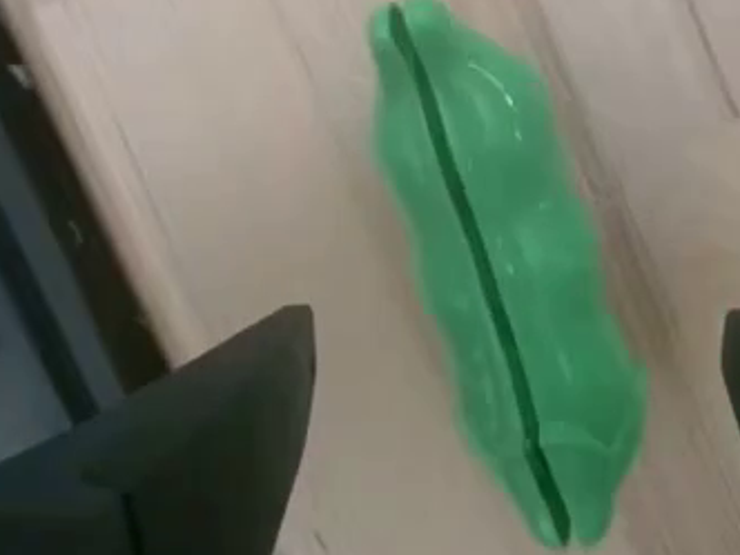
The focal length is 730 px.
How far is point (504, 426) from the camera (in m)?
0.114
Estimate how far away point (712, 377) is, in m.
0.142
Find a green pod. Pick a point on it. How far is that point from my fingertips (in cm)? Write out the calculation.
Where the fingertips would meet: at (535, 334), depth ≈ 10.9 cm
Green pod: at (549, 375), depth ≈ 11.1 cm
Ahead = object depth - fingertip depth = 11.1 - 10.9 = 0.2 cm
Right of the fingertips ≈ 0.2 cm
Down from the fingertips ≈ 0.7 cm
Total distance = sqrt(ahead^2 + right^2 + down^2) = sqrt(0.2^2 + 0.2^2 + 0.7^2) = 0.8 cm
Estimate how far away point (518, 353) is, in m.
0.112
